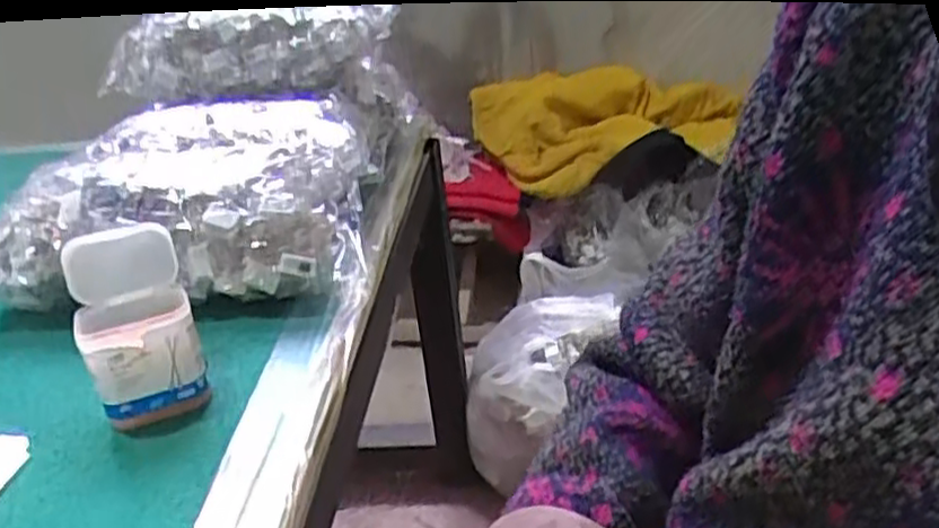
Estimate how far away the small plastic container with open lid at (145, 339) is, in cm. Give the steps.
Edge pixels: (109, 229), (162, 421)
Real size ~ 12.5 cm
Apparent size = sqrt((162 - 109)**2 + (421 - 229)**2) = 199 px
Focal length ~ 800 px
Distance = focal length * real size / apparent size = 800 * 12.5 / 199 = 50.3 cm
